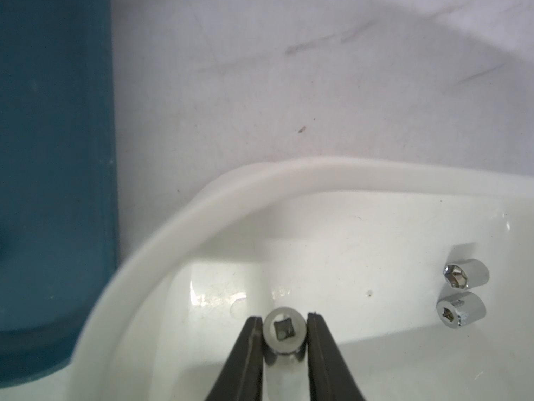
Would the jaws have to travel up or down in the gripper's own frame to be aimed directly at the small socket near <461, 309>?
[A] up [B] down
B
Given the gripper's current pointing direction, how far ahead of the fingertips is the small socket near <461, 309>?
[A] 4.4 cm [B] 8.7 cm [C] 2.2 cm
A
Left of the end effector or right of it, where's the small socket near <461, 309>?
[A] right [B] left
A
